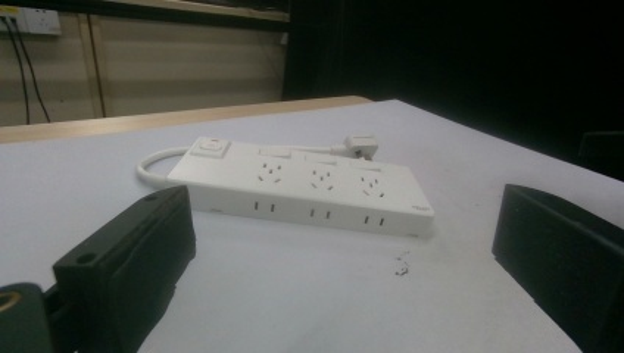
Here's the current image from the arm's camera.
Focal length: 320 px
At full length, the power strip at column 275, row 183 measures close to 210 mm.
